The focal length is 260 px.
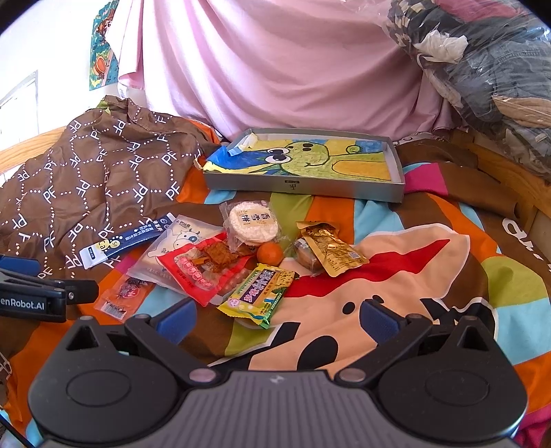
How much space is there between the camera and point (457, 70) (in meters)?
0.306

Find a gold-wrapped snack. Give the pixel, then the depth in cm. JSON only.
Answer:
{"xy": [331, 250], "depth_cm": 32.8}

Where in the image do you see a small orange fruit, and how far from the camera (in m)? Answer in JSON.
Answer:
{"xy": [270, 253], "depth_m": 0.347}

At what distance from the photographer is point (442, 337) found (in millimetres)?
70

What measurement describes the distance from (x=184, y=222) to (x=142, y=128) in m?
0.252

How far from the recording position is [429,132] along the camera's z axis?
1.668 ft

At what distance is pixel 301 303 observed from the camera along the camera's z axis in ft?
0.942

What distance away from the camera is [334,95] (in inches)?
21.83

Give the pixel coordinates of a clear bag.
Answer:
(482, 69)

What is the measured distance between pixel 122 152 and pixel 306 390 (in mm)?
571

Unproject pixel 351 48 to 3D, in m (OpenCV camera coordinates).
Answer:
(0.194, -0.503, 0.516)

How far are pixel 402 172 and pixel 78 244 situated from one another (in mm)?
547

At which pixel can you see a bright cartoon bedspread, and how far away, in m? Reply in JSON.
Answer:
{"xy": [396, 269], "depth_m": 0.285}

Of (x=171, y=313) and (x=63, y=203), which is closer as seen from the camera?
(x=171, y=313)

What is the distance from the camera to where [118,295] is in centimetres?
27.8

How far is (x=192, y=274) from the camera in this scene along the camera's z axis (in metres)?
0.291

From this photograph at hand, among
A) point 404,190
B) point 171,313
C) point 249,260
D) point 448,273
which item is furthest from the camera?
point 404,190

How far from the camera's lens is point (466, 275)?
22.9cm

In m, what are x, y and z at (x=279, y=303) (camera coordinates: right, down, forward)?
(0.001, 0.073, 0.289)

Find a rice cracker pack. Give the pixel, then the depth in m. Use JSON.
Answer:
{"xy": [253, 224], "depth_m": 0.365}

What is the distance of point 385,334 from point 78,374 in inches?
4.33

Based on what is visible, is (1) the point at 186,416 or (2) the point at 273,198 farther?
(2) the point at 273,198

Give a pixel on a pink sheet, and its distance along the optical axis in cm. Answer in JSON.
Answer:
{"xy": [276, 69], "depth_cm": 55.2}
